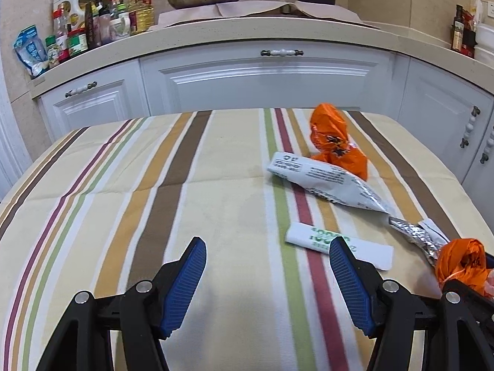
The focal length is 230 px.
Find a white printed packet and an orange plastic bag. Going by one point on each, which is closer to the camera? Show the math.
White printed packet: pixel (326, 180), depth ≈ 21.0 cm
Orange plastic bag: pixel (328, 137), depth ≈ 23.9 cm
Compare the depths: 21.0 < 23.9
Answer: white printed packet
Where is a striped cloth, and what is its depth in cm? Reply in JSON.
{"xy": [268, 347], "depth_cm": 11.9}
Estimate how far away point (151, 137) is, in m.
0.334
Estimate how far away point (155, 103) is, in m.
0.573
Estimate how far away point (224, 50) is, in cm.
52.4
